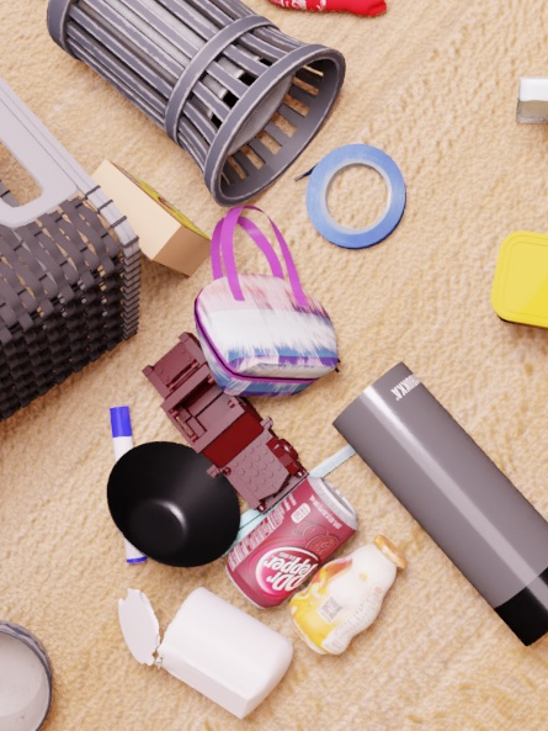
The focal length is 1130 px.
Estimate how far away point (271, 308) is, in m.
0.961
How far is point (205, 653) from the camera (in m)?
0.940
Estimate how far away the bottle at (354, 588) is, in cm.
96.9
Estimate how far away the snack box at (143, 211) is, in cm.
100.3
